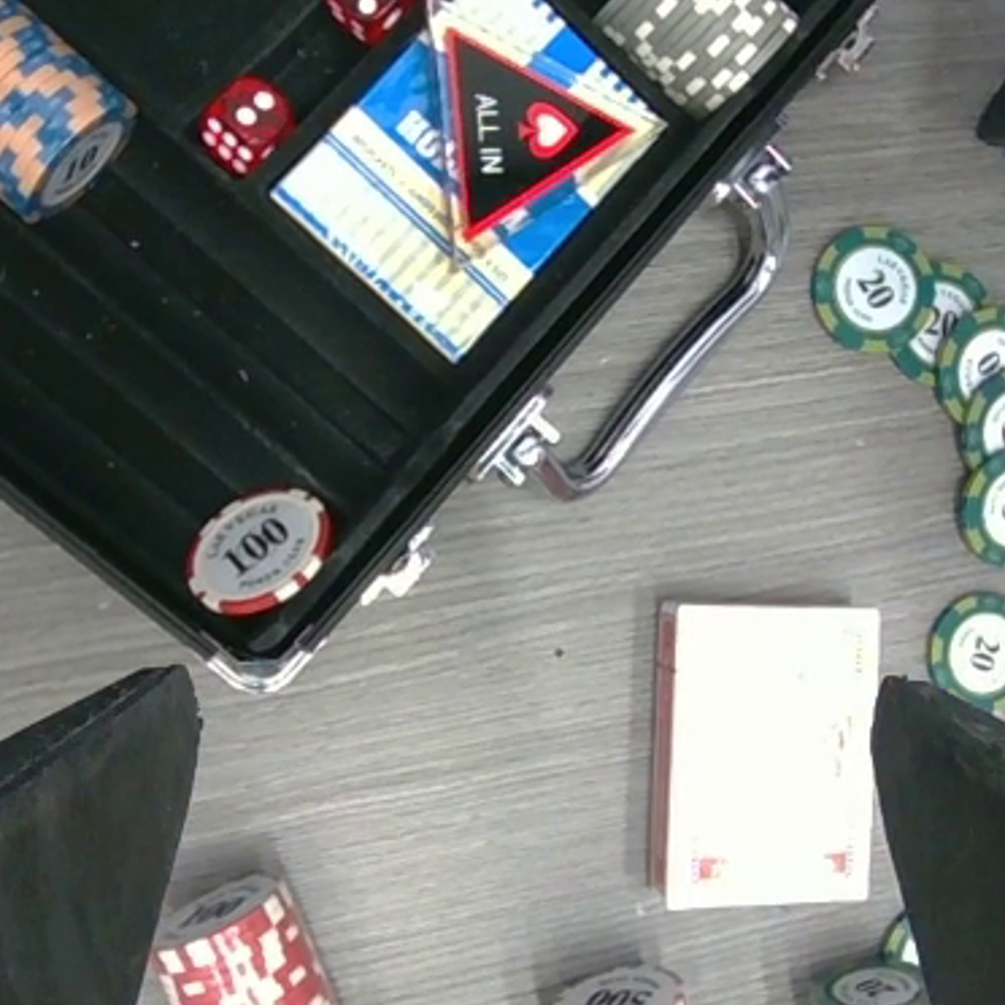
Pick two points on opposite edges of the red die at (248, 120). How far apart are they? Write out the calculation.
Real size ≈ 2.3 cm
Endpoints: (213, 156), (276, 93)
Size in pixels = √((276 − 213)² + (156 − 93)²) = 89 px
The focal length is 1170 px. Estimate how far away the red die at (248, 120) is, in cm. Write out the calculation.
Depth = focal length × real size / size in pixels = 1170 × 2.3 / 89 = 30.2 cm
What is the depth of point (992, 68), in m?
0.38
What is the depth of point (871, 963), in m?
0.38
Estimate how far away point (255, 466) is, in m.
0.32
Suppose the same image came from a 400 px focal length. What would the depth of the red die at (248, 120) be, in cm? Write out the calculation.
Depth = focal length × real size / size in pixels = 400 × 2.3 / 89 = 10.3 cm
